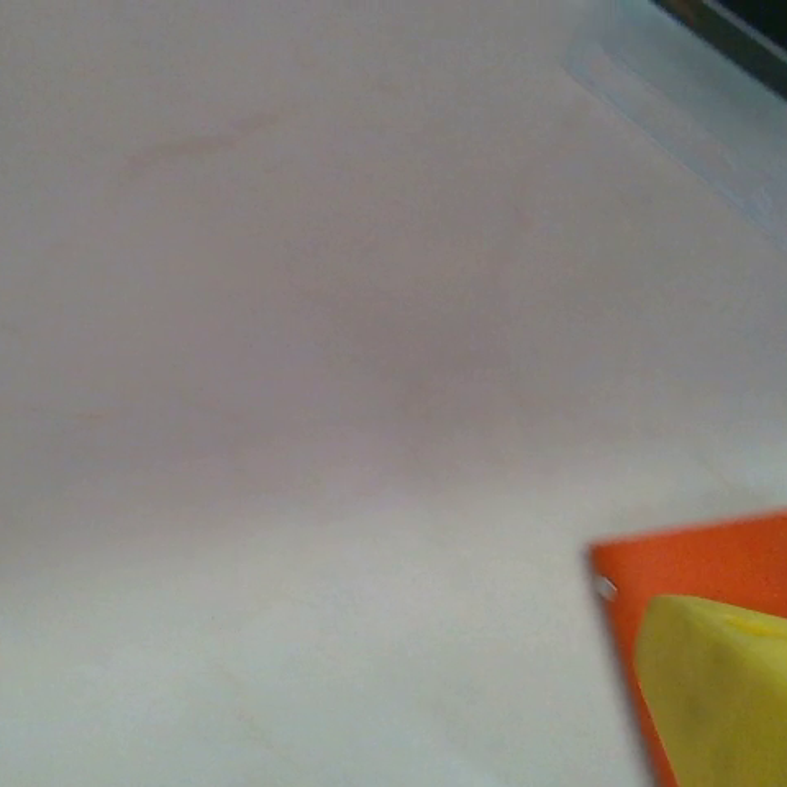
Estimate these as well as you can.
How far ahead of your fingertips is the card holder seen at (702,568), counting only the way the gripper faces?
approx. 9.1 cm
How much left-right adjustment before the fingers are lined up with the card holder seen at (702,568)?
right 12.6 cm
